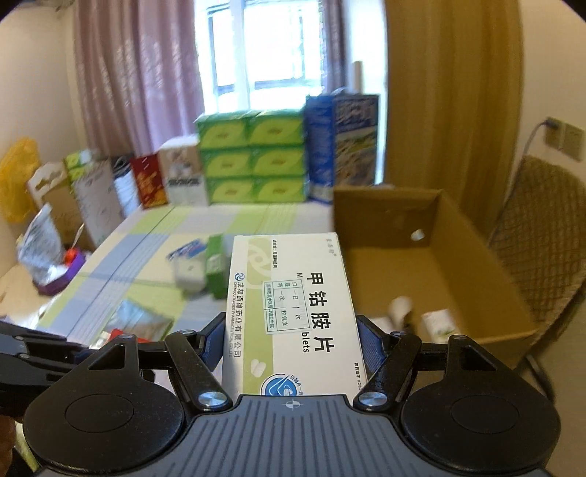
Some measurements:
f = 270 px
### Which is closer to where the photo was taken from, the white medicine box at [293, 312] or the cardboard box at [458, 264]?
white medicine box

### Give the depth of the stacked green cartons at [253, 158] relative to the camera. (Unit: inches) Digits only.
24.9

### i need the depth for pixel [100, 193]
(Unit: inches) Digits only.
43.7

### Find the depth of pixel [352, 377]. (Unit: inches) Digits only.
4.2

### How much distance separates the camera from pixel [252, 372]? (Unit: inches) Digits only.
4.3

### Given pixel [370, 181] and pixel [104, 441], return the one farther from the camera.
pixel [370, 181]

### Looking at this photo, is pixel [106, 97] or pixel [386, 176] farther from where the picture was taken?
pixel [106, 97]

